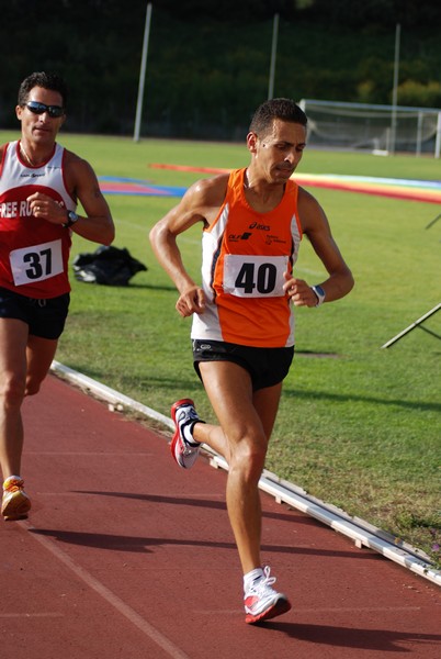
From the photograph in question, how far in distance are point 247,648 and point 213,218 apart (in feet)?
6.14

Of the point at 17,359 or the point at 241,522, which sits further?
the point at 17,359

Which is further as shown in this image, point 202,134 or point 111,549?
point 202,134

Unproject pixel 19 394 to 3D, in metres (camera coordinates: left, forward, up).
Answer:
(1.02, 6.36, -0.33)

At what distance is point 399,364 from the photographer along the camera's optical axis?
11586 millimetres

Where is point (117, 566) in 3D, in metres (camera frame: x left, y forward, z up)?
(0.46, 5.68, -1.07)

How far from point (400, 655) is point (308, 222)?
1.94 m

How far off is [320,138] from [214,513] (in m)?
58.9

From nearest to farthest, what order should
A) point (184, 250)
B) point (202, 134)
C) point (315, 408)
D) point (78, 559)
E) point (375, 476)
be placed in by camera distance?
1. point (78, 559)
2. point (375, 476)
3. point (315, 408)
4. point (184, 250)
5. point (202, 134)

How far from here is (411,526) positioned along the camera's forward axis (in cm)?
648

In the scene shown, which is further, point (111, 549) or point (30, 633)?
point (111, 549)

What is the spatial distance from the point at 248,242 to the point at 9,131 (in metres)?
61.9

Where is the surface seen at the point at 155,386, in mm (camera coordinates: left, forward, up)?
(523, 10070, -452)

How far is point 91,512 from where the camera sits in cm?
656

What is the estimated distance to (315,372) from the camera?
1102 cm

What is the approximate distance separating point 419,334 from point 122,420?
17.8ft

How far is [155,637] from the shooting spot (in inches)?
188

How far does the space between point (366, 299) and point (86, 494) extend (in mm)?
9306

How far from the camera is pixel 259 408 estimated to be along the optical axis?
5.69 m

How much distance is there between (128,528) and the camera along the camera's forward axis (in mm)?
6305

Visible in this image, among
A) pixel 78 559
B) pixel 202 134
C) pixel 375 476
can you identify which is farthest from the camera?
pixel 202 134

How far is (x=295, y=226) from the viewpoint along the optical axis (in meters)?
5.54

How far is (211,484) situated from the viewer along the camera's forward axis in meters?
7.23
